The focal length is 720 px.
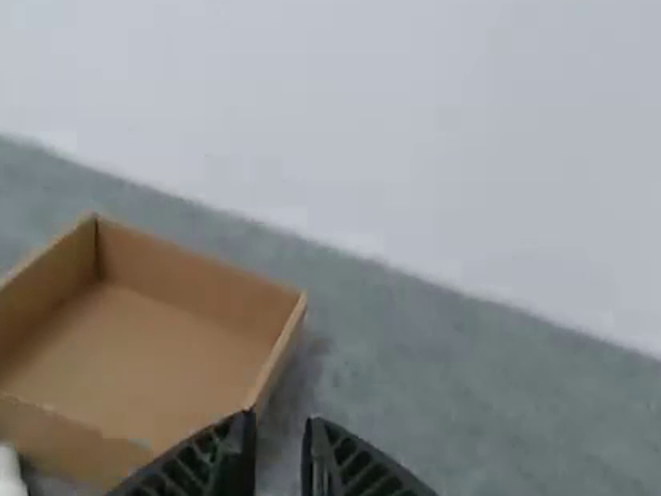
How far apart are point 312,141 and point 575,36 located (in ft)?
0.653

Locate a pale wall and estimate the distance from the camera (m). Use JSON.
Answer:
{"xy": [436, 93], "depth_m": 0.521}

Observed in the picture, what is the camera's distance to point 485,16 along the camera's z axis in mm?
487

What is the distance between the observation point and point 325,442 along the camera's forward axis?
0.389 feet

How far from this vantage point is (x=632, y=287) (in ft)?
1.824

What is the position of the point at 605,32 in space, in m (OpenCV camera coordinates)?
(0.176, -0.137, 0.473)

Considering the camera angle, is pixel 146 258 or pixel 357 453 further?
pixel 146 258

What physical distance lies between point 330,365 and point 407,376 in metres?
0.054

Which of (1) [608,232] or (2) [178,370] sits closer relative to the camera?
(2) [178,370]

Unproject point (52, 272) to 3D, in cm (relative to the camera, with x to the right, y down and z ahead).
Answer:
(-17.2, 1.5, 44.5)

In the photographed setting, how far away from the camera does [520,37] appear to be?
1.600ft

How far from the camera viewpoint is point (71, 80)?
0.588 meters

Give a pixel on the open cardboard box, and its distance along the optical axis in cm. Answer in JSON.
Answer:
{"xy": [5, 405], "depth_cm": 34.0}

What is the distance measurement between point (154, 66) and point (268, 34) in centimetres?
9.8

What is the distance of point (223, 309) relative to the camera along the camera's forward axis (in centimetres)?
47.6

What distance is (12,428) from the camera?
13.77 inches

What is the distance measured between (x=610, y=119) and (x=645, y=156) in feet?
0.120

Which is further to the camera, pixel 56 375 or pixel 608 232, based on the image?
pixel 608 232

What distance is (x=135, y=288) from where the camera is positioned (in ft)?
1.607
